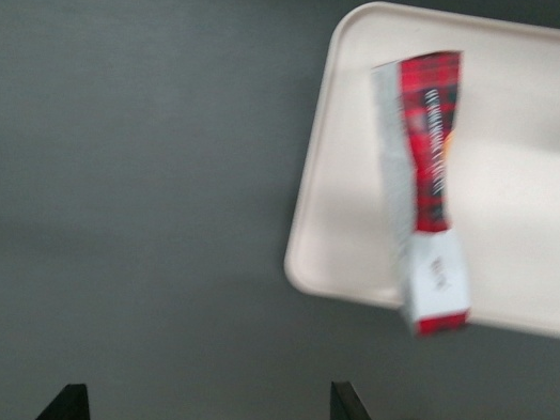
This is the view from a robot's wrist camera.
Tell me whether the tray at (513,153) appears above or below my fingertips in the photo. above
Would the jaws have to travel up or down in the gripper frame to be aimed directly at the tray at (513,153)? up
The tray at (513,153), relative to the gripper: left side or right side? right
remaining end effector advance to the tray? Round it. 23 cm
